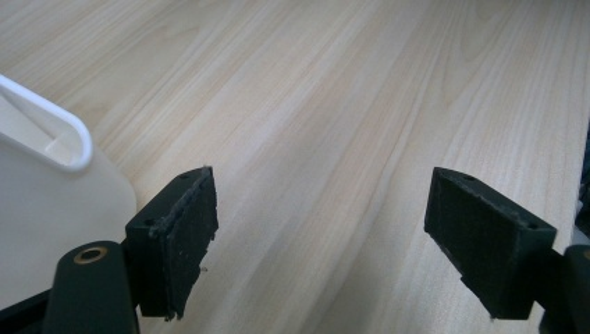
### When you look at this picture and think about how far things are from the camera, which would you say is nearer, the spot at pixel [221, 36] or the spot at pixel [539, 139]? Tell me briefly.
Looks like the spot at pixel [539, 139].

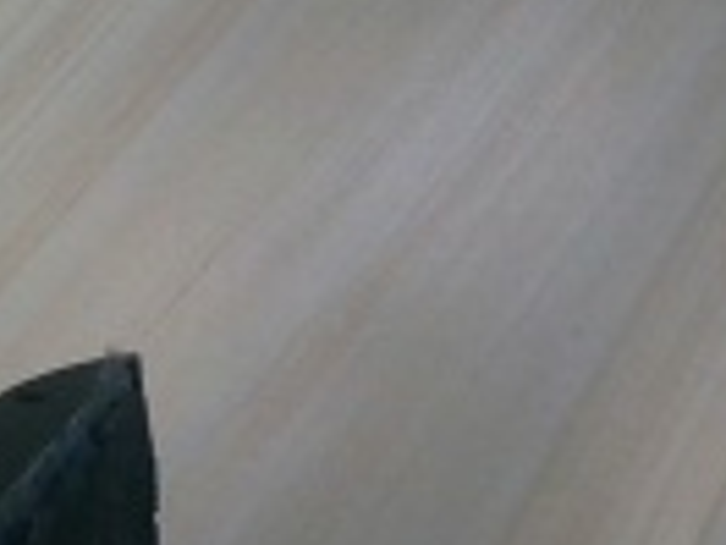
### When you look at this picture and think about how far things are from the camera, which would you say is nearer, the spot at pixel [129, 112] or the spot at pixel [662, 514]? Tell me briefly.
Looks like the spot at pixel [662, 514].

